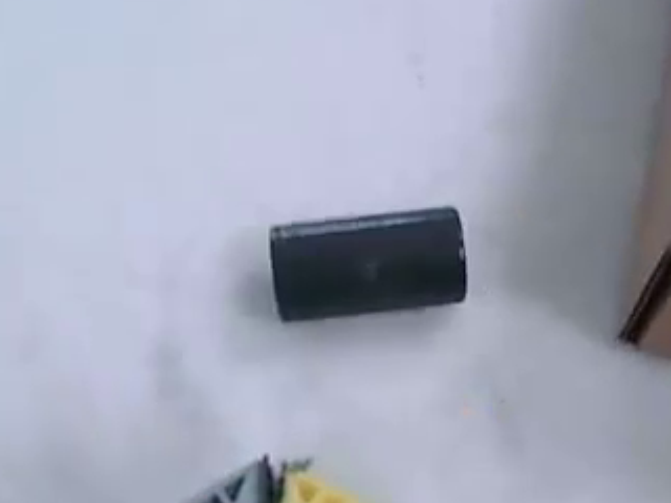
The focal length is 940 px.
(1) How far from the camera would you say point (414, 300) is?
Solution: About 178 mm.
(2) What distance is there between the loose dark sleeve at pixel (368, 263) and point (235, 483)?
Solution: About 59 mm.
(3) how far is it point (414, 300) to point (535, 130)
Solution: About 46 mm.
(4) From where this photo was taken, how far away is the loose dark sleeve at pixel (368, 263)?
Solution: About 174 mm.
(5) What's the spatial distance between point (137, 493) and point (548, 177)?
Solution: About 101 mm.
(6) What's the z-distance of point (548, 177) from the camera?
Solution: About 191 mm.
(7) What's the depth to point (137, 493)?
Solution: About 173 mm.
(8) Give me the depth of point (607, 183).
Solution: About 190 mm.
